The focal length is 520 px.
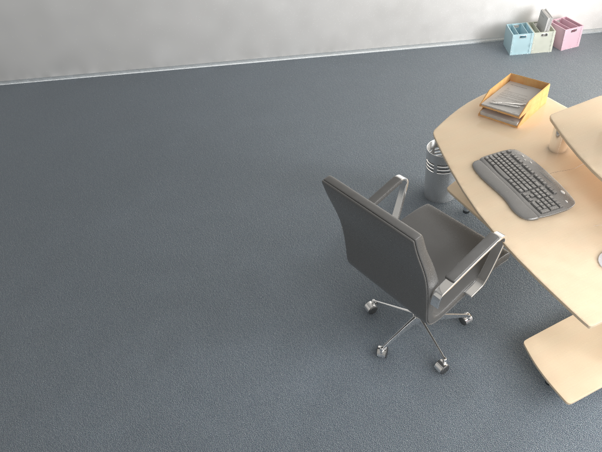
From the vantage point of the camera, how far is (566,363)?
234 centimetres

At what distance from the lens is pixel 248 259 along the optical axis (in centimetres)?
325

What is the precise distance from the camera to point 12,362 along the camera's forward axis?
2.86 m

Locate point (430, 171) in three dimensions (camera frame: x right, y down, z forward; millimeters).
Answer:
(819, -345, 3311)

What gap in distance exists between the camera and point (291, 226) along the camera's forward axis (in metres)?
3.42

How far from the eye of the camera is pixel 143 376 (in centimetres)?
270

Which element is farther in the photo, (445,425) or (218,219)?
(218,219)

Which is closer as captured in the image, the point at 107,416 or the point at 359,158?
the point at 107,416

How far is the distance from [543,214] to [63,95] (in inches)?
188

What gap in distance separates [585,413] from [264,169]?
8.42ft

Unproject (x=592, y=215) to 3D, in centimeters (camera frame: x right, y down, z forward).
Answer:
(121, -4, 217)

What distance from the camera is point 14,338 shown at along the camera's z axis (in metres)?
2.99

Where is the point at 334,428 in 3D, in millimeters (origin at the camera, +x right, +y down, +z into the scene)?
(152, 923, 2382)

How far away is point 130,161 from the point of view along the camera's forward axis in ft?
13.8

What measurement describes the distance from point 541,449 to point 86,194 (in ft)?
11.1

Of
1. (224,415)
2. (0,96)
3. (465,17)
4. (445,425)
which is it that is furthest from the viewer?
(0,96)

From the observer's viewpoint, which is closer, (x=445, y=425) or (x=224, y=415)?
(x=445, y=425)

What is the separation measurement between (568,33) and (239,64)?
3.09m

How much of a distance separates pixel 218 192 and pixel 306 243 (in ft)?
2.88

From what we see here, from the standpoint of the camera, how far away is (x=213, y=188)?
3828 millimetres

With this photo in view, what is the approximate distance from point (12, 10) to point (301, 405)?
15.9 ft

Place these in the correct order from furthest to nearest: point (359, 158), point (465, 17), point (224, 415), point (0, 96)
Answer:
point (0, 96), point (465, 17), point (359, 158), point (224, 415)

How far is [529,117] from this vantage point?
9.01 ft
